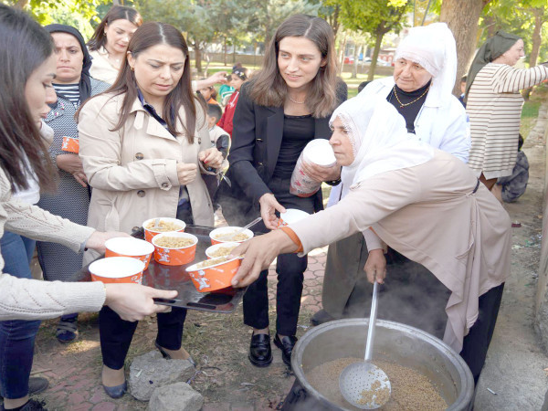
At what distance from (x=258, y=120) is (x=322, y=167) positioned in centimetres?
60

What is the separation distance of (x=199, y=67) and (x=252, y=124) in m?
29.1

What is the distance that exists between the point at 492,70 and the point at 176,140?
12.5ft

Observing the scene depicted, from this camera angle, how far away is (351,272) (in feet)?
10.0

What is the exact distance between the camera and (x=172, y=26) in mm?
2799

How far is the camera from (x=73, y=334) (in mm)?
3258

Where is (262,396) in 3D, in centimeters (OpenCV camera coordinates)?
(-7, 120, 284)

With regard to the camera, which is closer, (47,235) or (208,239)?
(47,235)

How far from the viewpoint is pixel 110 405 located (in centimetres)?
269

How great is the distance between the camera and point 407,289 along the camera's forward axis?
271 centimetres

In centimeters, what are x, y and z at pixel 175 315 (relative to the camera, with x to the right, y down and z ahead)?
(-62, 69, 286)

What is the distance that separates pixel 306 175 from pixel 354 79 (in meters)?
32.1

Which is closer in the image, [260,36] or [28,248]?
[28,248]

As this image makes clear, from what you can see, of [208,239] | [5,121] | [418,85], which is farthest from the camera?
[418,85]

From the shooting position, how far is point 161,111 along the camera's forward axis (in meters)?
2.76

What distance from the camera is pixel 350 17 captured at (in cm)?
1685

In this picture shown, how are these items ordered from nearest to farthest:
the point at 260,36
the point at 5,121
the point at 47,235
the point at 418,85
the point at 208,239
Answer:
the point at 5,121 → the point at 47,235 → the point at 208,239 → the point at 418,85 → the point at 260,36

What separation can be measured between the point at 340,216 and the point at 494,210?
0.88 m

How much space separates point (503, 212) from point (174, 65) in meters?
1.97

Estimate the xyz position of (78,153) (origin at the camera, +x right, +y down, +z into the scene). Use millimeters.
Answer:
(-1222, -322, 2819)

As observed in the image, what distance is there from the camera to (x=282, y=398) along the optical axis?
2825 mm

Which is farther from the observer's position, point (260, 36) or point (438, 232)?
point (260, 36)

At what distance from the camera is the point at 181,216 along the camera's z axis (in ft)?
9.32
